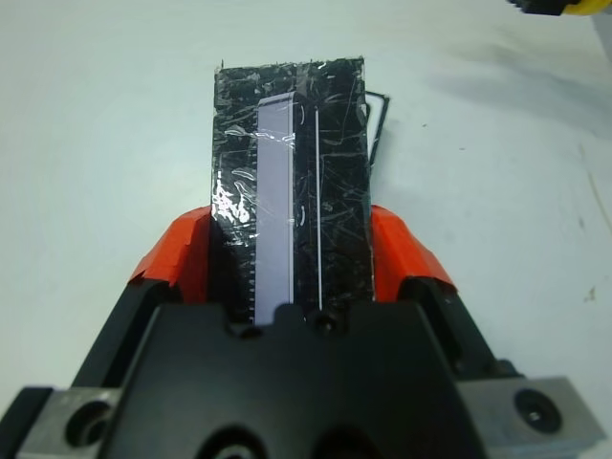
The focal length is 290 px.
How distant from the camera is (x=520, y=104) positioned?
0.26 metres

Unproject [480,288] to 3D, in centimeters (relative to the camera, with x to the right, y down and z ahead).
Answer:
(11.8, 2.9, 17.6)

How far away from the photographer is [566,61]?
0.979 feet

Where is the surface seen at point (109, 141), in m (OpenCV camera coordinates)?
(-0.140, -0.079, 0.226)

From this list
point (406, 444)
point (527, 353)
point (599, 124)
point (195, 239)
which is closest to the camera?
point (406, 444)

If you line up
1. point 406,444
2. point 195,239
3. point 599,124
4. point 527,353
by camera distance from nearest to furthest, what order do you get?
point 406,444 → point 195,239 → point 527,353 → point 599,124

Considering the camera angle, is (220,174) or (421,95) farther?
(421,95)

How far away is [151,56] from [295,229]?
283 mm

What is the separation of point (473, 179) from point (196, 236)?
0.703 feet

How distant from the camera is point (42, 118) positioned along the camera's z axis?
0.24 metres

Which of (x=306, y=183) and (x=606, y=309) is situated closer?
(x=306, y=183)

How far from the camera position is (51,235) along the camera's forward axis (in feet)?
0.61

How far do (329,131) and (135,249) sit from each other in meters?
0.14

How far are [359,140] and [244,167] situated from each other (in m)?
0.05

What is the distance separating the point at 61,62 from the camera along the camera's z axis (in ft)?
0.90

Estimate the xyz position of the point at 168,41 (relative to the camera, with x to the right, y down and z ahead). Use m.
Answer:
(-0.123, -0.206, 0.295)

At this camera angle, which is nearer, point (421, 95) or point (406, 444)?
point (406, 444)

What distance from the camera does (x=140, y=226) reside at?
0.625 ft

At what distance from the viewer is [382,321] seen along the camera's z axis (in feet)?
0.19

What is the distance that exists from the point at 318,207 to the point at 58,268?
168mm

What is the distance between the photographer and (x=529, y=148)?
0.23 m

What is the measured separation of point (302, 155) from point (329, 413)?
0.09 metres

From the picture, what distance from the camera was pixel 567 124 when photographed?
0.25 metres
